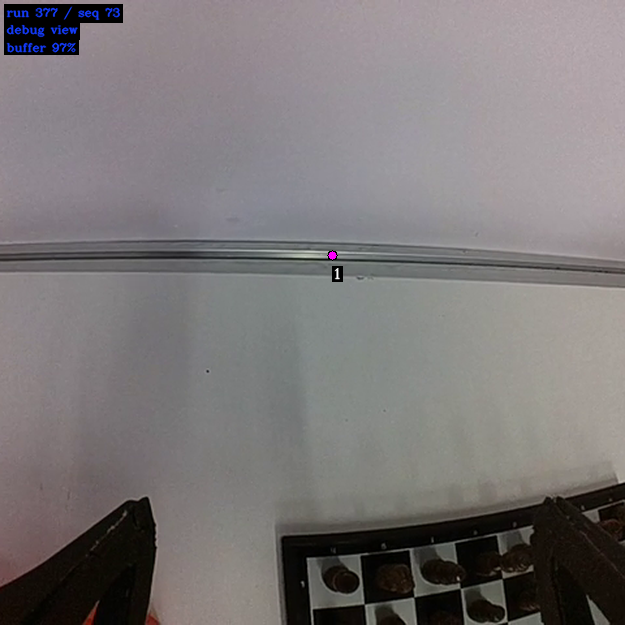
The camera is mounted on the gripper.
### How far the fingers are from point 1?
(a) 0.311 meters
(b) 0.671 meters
a

